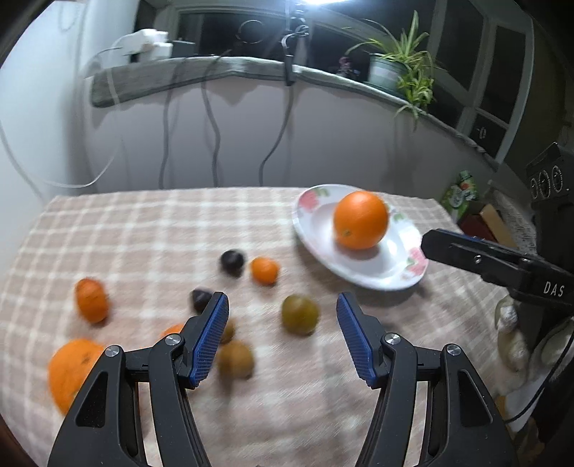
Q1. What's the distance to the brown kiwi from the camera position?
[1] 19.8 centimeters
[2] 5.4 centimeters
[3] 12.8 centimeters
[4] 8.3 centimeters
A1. 3

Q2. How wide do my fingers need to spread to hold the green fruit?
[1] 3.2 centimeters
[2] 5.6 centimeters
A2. 1

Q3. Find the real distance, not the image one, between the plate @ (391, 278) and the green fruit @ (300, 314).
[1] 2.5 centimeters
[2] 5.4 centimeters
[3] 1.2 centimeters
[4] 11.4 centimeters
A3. 4

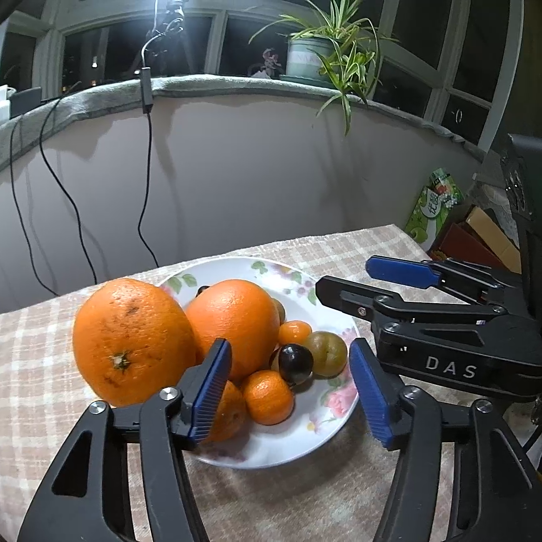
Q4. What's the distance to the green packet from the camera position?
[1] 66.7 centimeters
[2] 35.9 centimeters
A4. 1

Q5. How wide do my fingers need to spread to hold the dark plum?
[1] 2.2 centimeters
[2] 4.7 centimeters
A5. 1

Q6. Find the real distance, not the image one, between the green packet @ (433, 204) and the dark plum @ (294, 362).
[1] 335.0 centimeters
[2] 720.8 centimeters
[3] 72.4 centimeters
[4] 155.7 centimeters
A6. 3

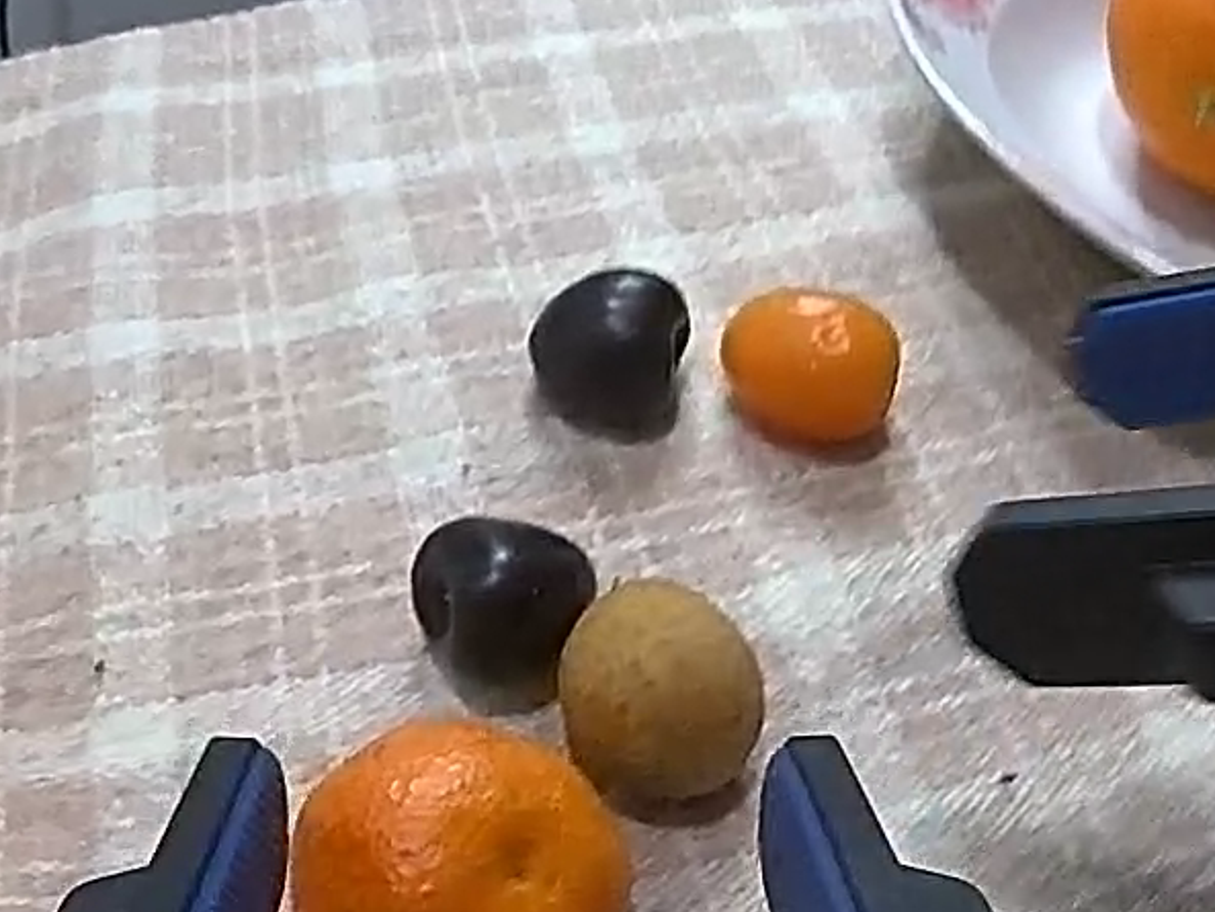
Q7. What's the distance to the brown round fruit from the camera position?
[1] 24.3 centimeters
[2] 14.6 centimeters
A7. 2

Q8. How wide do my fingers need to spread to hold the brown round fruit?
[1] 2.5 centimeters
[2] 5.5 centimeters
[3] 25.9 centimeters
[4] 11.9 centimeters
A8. 1

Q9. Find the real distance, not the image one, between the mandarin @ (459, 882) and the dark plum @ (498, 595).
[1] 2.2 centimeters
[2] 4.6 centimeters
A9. 2

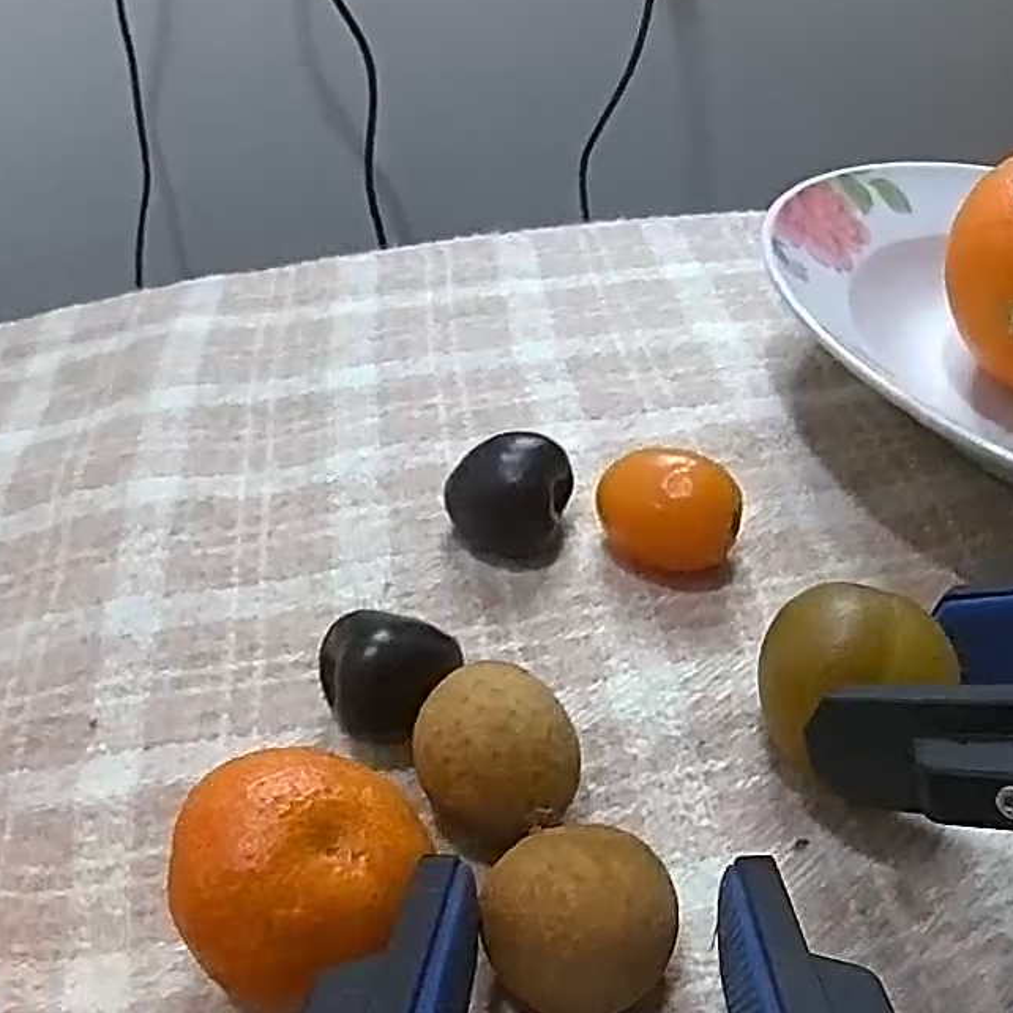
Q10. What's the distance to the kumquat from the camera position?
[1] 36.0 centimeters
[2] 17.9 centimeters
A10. 2

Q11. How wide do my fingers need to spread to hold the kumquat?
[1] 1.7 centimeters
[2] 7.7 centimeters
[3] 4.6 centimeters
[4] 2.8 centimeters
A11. 4

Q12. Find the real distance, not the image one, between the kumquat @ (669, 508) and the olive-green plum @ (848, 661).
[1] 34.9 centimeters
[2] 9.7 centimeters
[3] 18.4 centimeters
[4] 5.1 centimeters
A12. 4

